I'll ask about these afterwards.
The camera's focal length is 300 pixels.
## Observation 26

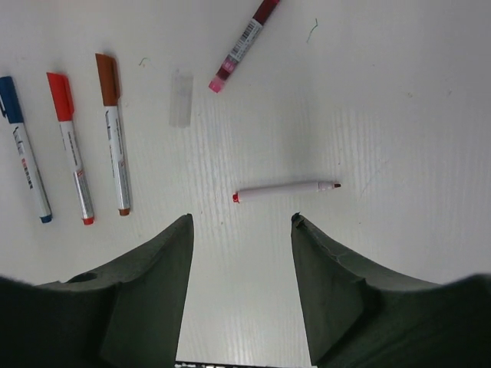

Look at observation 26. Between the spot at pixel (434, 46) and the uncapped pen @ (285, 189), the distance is 6 in.
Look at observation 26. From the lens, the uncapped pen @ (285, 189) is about 10 in away.
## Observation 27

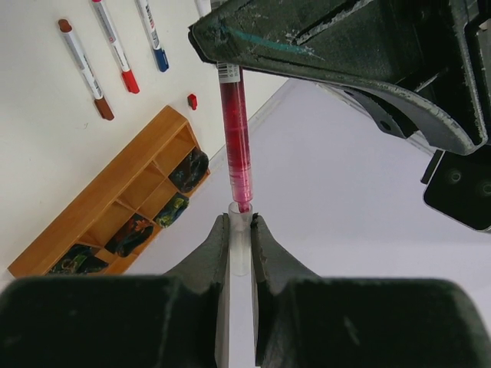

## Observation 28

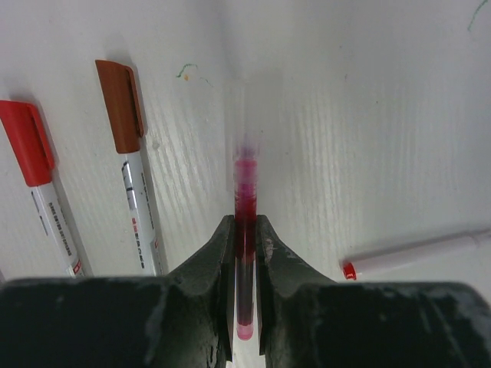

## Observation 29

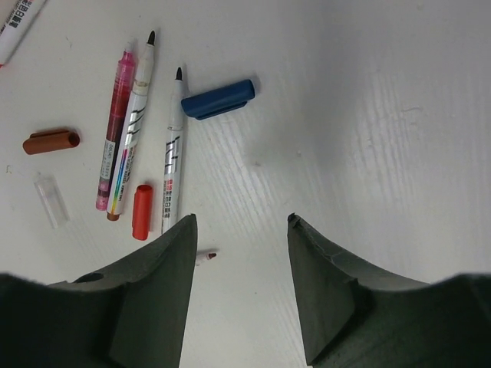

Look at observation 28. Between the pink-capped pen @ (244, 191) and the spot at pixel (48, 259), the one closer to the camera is the pink-capped pen @ (244, 191).
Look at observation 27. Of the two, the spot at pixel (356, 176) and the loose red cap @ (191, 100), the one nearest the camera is the loose red cap @ (191, 100).
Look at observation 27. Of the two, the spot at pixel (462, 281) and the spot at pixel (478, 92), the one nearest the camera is the spot at pixel (478, 92).
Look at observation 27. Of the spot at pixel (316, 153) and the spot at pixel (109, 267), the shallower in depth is the spot at pixel (109, 267).
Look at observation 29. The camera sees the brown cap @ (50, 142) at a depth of 8 in.
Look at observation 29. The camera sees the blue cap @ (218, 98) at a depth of 7 in.
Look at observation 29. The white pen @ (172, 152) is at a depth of 7 in.
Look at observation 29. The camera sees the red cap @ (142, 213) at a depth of 8 in.
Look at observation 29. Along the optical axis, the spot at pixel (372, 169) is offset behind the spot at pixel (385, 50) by 1 in.
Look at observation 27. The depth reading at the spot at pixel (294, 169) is 34 in.
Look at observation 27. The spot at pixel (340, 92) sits 36 in from the camera.
